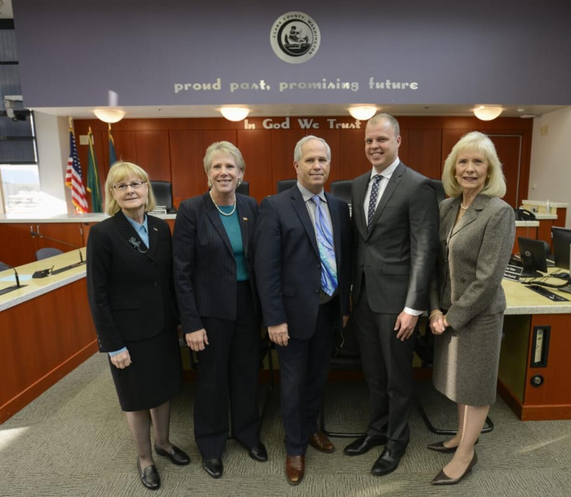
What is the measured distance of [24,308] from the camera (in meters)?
2.57

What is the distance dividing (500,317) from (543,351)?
33.0 inches

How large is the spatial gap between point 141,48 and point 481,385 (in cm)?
586

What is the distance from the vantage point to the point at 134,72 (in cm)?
543

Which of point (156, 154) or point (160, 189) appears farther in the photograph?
point (156, 154)

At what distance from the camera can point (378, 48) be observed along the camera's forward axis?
5.41m

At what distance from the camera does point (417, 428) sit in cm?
225

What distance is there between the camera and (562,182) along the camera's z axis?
679 centimetres

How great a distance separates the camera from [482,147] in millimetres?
1558

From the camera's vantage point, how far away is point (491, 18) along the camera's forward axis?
5391mm

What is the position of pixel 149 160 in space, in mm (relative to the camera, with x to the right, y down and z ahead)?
(-2969, -1930, 8172)

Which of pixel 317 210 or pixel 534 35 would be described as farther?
pixel 534 35

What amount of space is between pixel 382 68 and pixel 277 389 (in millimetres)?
4820

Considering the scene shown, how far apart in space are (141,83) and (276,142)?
10.5 ft

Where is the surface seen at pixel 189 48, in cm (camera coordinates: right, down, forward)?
(-138, -287, 537)

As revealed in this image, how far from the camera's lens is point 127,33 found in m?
5.30

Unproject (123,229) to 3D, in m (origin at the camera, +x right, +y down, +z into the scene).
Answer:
(-0.71, -0.08, 1.64)

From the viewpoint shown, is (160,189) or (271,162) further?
(271,162)

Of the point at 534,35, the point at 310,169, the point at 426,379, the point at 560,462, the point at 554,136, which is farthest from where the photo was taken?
the point at 554,136

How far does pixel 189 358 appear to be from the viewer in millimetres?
2764

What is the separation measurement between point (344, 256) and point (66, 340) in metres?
2.52

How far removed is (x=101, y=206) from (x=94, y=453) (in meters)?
6.55

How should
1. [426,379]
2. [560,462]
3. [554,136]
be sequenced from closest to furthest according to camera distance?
[560,462] < [426,379] < [554,136]
